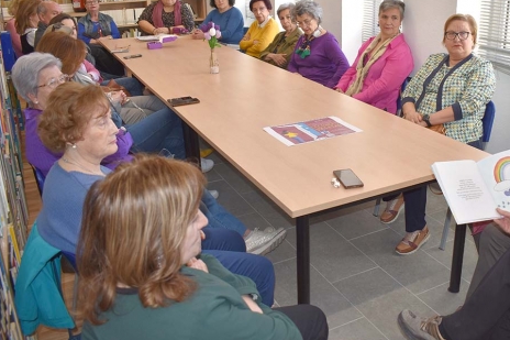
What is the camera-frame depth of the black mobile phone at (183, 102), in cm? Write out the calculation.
Opposite edges: (168, 103), (198, 99)
True span across the line of sight ≈ 19.2 cm
Apparent span = sqrt((198 - 168)^2 + (103 - 99)^2) = 30 px
Focal length ≈ 540 px
Distance = focal length * true span / apparent span = 540 * 19.2 / 30 = 345.6 cm
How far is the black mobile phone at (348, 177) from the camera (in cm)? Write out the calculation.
Opposite edges: (333, 171), (363, 186)
True span across the line of sight ≈ 13.7 cm
Apparent span = sqrt((363 - 333)^2 + (186 - 171)^2) = 34 px
Distance = focal length * true span / apparent span = 540 * 13.7 / 34 = 217.6 cm
